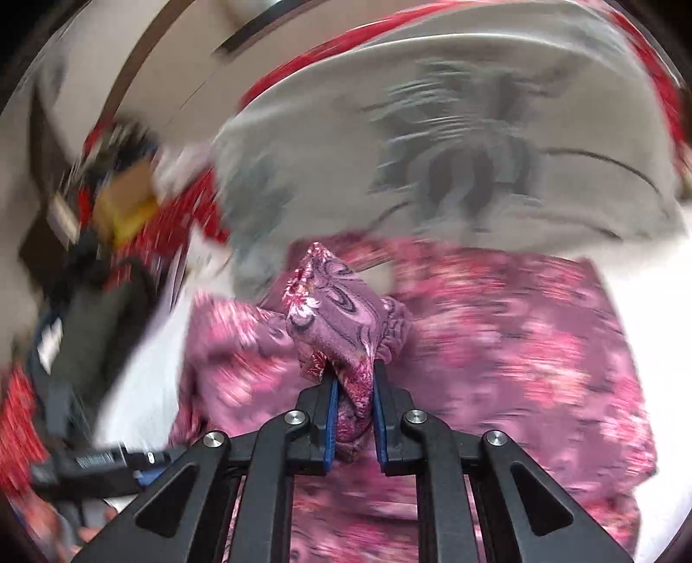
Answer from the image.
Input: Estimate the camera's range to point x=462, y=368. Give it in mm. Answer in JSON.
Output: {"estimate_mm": 165}
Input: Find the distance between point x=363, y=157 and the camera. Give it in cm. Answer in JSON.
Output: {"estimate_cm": 23.8}
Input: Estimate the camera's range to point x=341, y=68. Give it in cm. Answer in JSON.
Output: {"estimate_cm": 20.5}
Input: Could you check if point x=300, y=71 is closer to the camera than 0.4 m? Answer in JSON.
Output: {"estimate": true}
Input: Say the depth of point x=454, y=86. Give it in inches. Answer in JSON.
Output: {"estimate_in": 6.8}
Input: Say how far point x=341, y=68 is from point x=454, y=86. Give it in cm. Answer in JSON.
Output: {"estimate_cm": 11.9}
